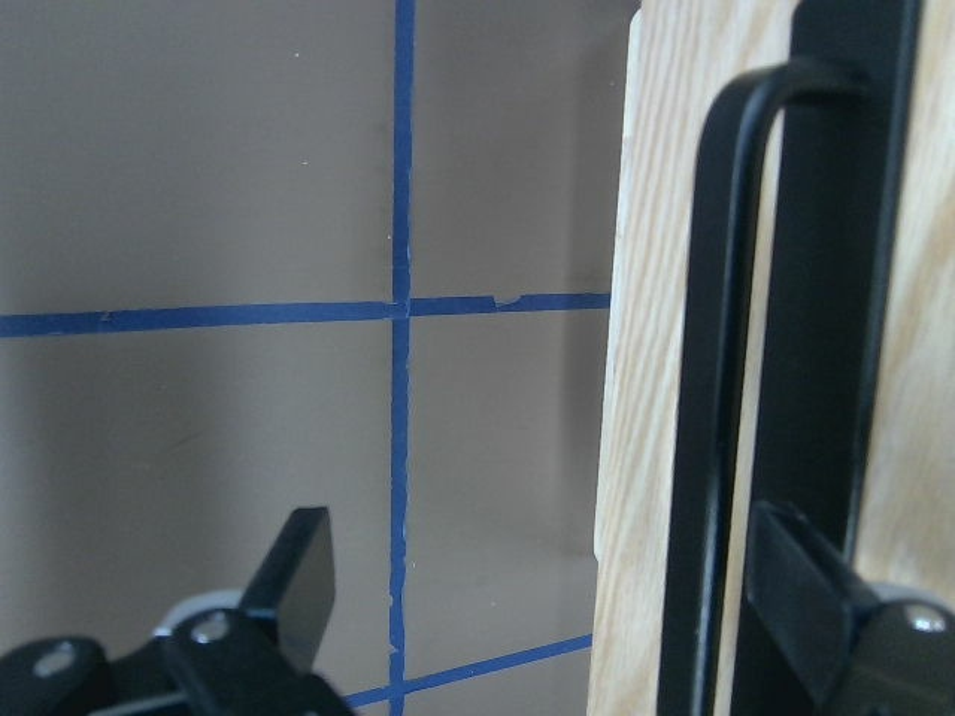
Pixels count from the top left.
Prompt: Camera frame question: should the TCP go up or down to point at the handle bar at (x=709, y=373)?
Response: Up

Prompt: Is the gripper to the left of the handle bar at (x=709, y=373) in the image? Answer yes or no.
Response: Yes

